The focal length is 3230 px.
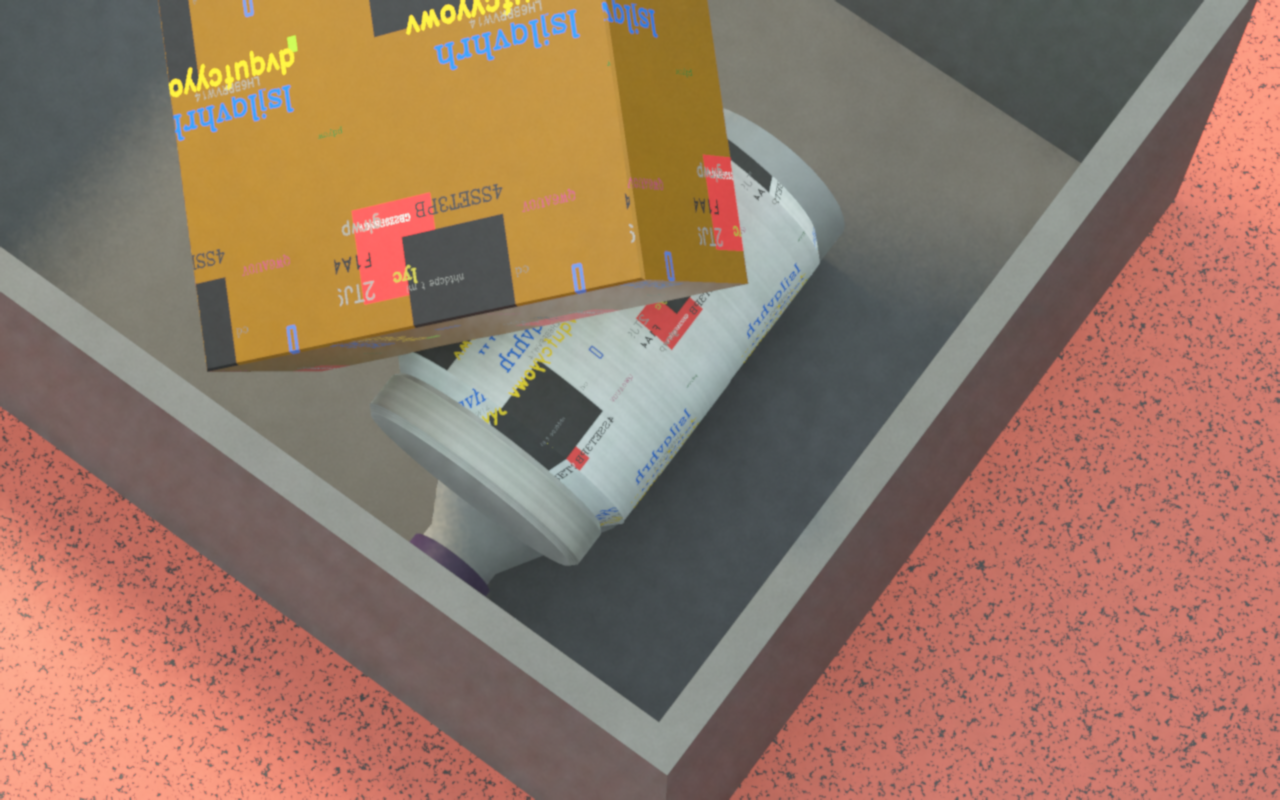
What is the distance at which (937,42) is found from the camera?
3.636 feet

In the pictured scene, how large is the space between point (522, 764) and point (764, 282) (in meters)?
0.174

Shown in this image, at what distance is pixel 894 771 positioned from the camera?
1.046 metres

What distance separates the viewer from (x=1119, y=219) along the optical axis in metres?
1.004

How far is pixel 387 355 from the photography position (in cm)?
94.5

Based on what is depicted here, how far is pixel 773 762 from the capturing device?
104.7cm

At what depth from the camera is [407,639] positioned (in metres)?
0.955

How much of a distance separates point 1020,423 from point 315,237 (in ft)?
0.963

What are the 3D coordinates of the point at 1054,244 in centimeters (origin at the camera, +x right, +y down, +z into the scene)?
(11.9, -4.5, 92.4)

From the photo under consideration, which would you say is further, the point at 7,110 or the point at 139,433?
the point at 7,110

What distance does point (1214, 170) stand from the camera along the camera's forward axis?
3.662 feet

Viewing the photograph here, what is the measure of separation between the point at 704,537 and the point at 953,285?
12.4 cm

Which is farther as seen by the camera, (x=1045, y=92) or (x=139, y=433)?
(x=1045, y=92)

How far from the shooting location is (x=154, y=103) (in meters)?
1.120

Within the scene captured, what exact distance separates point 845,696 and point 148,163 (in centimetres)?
30.2

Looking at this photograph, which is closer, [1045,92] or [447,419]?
[447,419]

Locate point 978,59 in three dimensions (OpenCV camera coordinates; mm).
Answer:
(115, -116, 1099)

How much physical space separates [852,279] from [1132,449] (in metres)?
0.111

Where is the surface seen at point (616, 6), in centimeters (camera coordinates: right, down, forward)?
(-0.6, -10.4, 85.1)

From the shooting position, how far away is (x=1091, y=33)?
103.1 centimetres

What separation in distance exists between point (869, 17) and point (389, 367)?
0.209 metres
